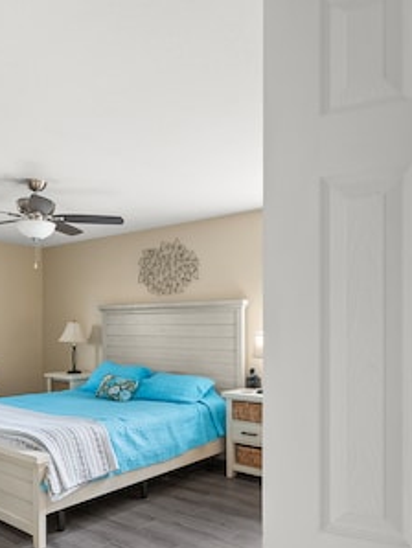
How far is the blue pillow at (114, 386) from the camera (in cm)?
458.0
